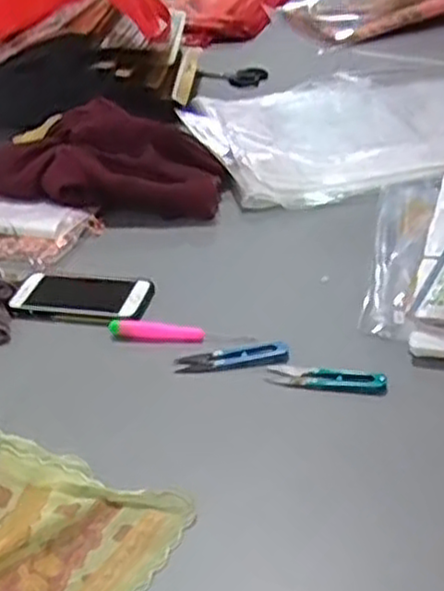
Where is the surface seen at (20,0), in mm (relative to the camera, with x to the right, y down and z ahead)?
(-247, -357, 999)

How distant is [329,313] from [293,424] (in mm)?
149

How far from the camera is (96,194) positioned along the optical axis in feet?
2.892

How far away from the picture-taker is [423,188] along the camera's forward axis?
87.7cm

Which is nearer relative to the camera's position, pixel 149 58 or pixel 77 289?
pixel 77 289

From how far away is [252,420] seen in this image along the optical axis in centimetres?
65.3

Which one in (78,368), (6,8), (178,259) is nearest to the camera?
(78,368)

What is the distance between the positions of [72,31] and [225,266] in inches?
16.06

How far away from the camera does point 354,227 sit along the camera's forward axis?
814 millimetres

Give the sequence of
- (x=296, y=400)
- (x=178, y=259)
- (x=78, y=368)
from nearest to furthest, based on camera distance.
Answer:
1. (x=296, y=400)
2. (x=78, y=368)
3. (x=178, y=259)

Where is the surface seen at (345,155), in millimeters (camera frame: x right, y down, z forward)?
(163, -178, 1006)

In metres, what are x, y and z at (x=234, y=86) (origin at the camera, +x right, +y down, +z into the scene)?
(0.020, -0.311, 1.195)

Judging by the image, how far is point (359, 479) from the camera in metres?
0.621

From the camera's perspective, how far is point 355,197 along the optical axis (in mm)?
896

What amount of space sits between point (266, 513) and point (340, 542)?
0.235ft

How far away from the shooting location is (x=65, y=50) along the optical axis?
1.043m

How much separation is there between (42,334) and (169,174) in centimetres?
26.2

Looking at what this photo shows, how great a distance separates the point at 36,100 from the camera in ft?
3.620

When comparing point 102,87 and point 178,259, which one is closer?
point 178,259

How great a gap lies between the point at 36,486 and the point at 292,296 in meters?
0.354

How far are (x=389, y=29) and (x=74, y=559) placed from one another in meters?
1.079

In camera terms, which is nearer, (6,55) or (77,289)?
(77,289)

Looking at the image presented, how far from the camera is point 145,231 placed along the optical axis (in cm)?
87.0
